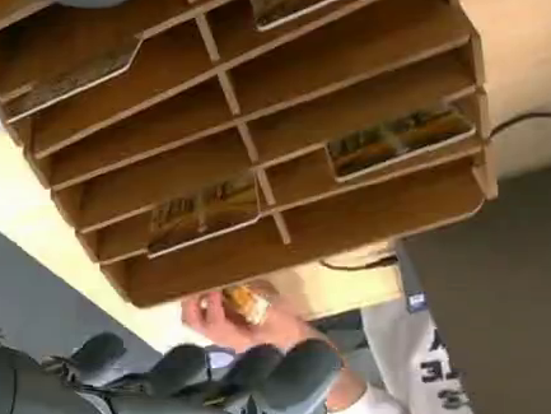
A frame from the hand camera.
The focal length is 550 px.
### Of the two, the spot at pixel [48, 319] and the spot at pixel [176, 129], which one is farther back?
The spot at pixel [48, 319]

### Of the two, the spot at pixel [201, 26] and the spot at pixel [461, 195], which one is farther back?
The spot at pixel [461, 195]

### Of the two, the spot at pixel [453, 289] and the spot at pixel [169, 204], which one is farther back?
The spot at pixel [453, 289]

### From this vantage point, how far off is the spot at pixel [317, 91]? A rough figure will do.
25 cm

